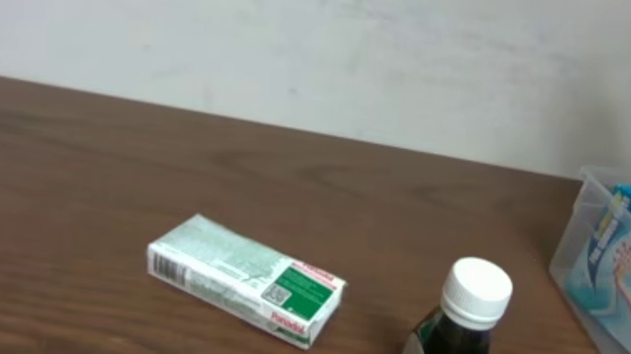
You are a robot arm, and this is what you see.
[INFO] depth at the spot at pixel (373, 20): 56.2 cm
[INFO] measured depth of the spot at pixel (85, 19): 56.6 cm
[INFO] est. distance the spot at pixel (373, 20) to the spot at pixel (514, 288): 30.2 cm
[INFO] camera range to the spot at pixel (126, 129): 55.0 cm
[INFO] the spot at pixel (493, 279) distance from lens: 24.1 cm
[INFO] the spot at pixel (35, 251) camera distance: 37.3 cm
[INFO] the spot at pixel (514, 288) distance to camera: 43.5 cm
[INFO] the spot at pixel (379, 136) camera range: 62.8 cm
